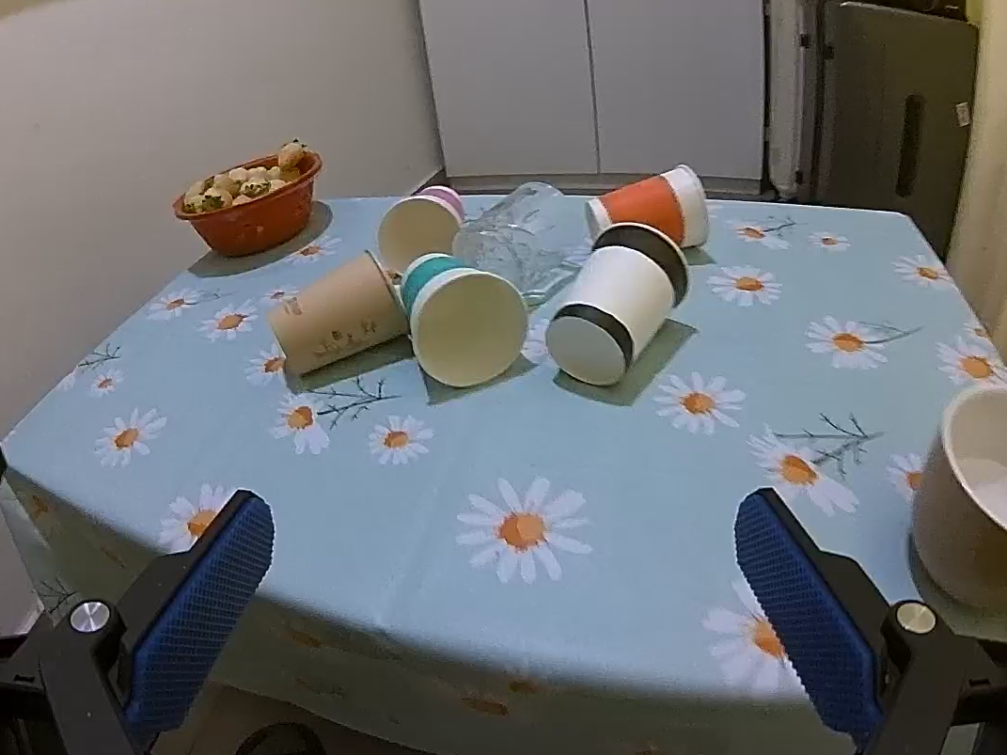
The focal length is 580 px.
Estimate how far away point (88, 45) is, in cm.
62.1
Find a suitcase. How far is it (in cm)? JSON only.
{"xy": [890, 76], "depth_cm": 87.5}
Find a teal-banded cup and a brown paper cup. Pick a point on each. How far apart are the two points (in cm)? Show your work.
Teal-banded cup: at (467, 319), depth ≈ 35.3 cm
Brown paper cup: at (342, 314), depth ≈ 38.2 cm
Offset in the image plane ≈ 8.7 cm
Depth offset = 38.2 - 35.3 = 2.9 cm
Distance = √(offset in the image plane² + depth offset²) = √(8.7² + 2.9²) = 9.2 cm
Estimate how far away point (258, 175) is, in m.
0.644
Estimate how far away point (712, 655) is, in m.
0.202
